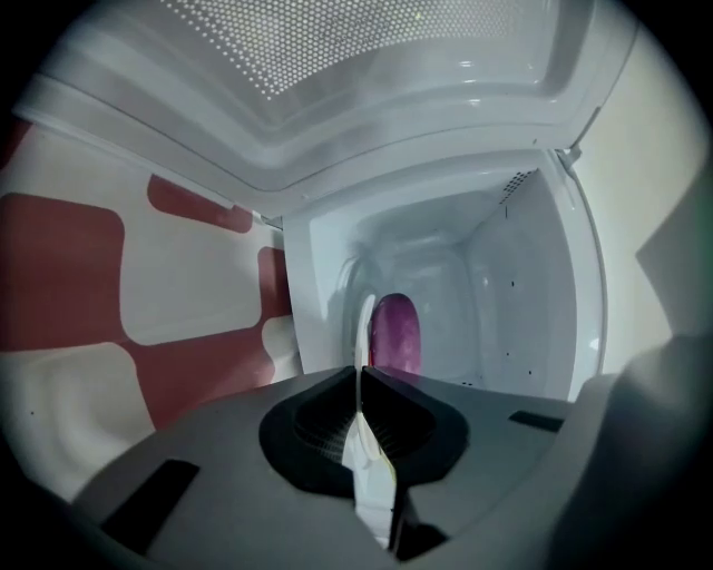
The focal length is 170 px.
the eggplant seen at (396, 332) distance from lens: 15 centimeters.
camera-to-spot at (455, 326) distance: 31 centimeters.
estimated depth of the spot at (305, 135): 7 centimeters.
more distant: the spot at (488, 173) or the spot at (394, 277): The spot at (394, 277).
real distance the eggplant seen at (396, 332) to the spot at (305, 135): 16 centimeters.
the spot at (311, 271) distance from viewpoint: 13 centimeters.
